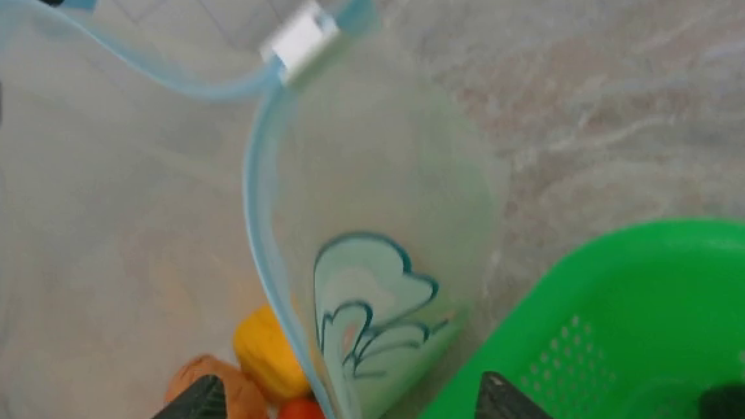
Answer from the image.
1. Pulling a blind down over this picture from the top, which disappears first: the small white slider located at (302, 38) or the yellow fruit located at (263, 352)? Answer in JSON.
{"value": "the small white slider"}
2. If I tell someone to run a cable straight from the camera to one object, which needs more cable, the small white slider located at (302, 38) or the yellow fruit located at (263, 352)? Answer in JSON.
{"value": "the yellow fruit"}
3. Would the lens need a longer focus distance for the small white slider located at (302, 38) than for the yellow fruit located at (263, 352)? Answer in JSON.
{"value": "no"}
